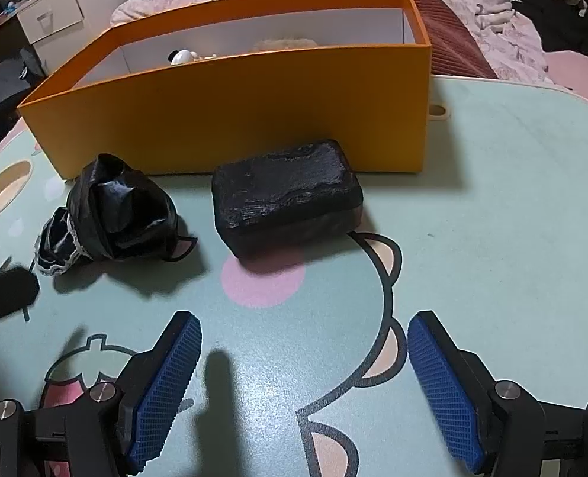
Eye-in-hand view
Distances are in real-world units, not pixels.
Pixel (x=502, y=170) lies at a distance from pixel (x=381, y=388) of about 124 millimetres.
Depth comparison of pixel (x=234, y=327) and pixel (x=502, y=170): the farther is pixel (x=502, y=170).
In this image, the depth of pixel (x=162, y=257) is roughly 159 millimetres.
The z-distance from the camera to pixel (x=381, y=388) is 109 millimetres.
